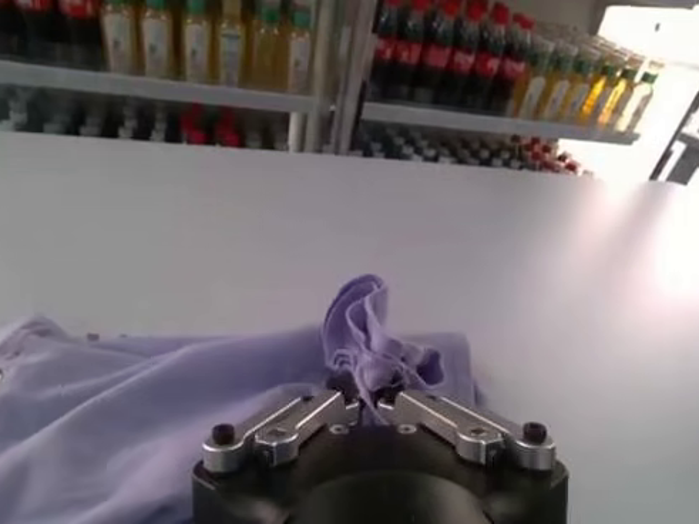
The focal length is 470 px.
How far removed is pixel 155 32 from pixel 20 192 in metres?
0.646

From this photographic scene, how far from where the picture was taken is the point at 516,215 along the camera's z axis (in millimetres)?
571

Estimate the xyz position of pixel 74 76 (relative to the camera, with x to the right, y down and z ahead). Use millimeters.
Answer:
(-532, -359, 888)

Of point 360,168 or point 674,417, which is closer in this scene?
point 674,417

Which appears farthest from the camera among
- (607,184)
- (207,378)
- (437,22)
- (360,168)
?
(437,22)

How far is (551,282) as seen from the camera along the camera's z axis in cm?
45.5

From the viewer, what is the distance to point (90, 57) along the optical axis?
0.908 meters

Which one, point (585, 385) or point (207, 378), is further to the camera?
point (585, 385)

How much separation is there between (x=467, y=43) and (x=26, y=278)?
3.497ft

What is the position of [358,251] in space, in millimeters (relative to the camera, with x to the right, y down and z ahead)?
(8, -10, 435)

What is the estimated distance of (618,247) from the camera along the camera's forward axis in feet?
1.820

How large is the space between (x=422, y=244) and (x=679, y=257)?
340mm

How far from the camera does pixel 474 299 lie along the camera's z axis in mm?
405

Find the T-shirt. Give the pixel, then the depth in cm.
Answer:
(137,420), 22.4 cm

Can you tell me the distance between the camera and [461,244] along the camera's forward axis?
1.590ft

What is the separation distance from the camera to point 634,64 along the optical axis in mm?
1257

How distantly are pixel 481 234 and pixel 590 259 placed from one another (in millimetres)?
122

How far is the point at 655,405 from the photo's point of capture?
0.340m
